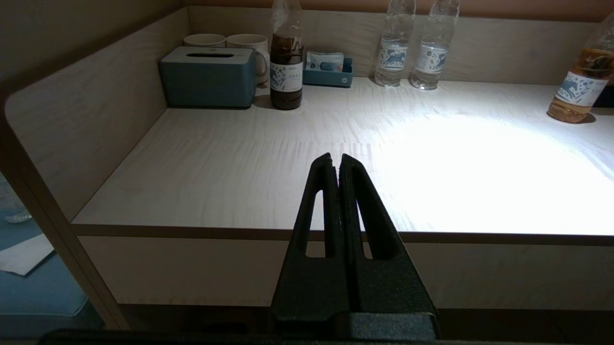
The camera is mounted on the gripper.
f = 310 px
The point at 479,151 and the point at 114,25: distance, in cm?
61.9 cm

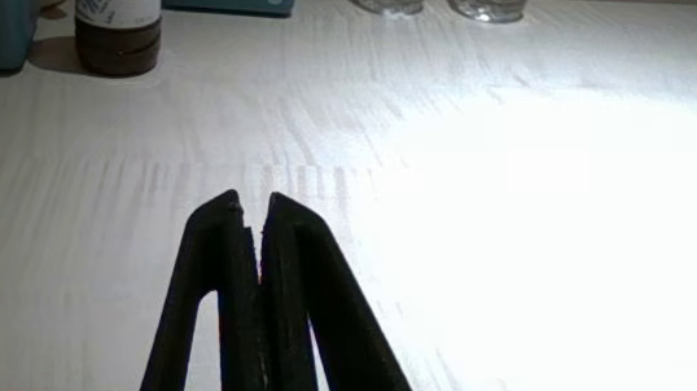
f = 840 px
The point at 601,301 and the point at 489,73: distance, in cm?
28.2 cm

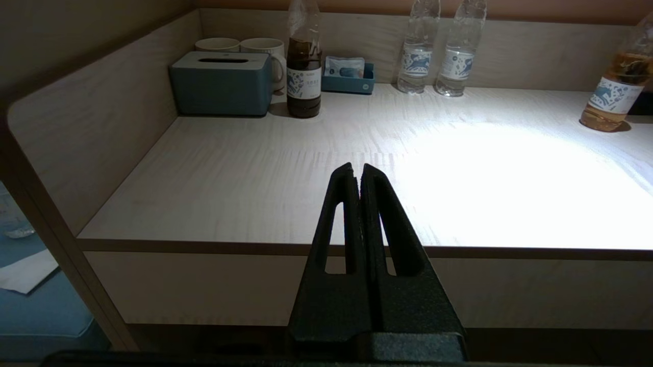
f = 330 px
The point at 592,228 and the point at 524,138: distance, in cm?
23.8 cm

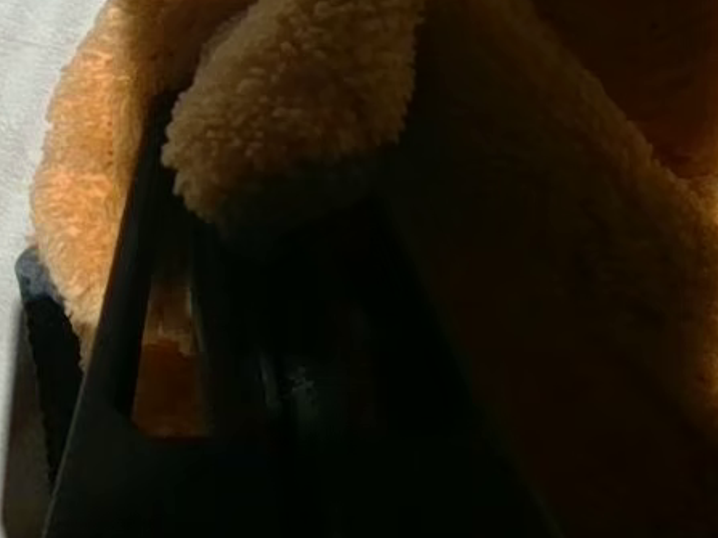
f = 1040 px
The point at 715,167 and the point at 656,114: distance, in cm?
1.1 cm

